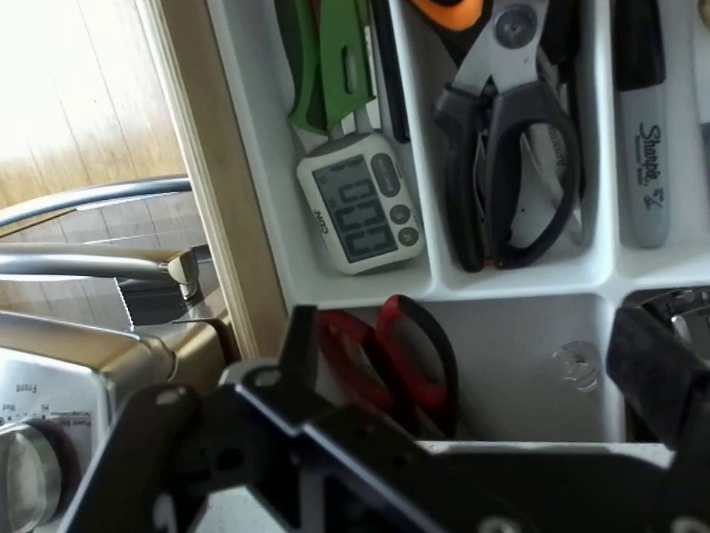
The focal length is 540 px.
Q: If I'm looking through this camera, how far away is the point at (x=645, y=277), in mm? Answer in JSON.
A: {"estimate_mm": 285}
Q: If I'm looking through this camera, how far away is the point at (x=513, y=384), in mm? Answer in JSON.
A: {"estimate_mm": 368}
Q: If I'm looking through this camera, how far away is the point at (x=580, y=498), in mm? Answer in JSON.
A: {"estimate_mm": 85}
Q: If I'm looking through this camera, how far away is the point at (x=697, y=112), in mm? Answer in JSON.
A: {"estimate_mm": 284}
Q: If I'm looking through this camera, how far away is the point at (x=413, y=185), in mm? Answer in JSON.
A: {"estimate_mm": 327}
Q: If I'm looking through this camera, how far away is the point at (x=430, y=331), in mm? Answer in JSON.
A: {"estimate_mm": 314}
